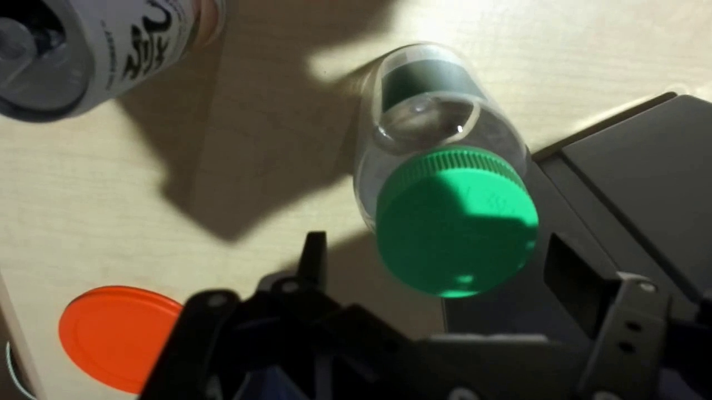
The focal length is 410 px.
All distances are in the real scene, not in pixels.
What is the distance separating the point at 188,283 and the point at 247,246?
76mm

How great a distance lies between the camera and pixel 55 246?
365 millimetres

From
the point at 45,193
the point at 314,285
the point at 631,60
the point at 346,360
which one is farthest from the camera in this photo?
the point at 45,193

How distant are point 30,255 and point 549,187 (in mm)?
440

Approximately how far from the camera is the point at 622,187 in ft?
0.785

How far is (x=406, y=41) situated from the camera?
0.270m

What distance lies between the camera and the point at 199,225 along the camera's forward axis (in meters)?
0.350

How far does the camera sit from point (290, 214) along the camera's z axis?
1.121 ft

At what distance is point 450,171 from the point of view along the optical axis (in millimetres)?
139

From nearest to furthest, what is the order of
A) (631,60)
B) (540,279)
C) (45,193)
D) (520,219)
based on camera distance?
1. (520,219)
2. (540,279)
3. (631,60)
4. (45,193)

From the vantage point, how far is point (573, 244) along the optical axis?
0.470 ft

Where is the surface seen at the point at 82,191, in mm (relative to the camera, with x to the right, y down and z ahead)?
(-227, -7, 335)

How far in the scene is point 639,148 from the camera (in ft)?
0.833

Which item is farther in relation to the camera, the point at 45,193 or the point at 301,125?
the point at 45,193

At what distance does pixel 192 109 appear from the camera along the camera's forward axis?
0.297 meters

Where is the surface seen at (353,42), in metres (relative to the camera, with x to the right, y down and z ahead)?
(-0.004, -0.105, 0.271)

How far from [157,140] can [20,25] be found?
0.184 metres

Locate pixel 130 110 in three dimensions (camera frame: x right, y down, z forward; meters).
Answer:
(-0.167, -0.066, 0.298)

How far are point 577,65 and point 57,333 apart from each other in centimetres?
53.4

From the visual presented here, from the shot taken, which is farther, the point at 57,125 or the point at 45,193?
the point at 45,193

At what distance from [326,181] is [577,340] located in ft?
0.673

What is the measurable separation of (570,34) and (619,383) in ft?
0.835
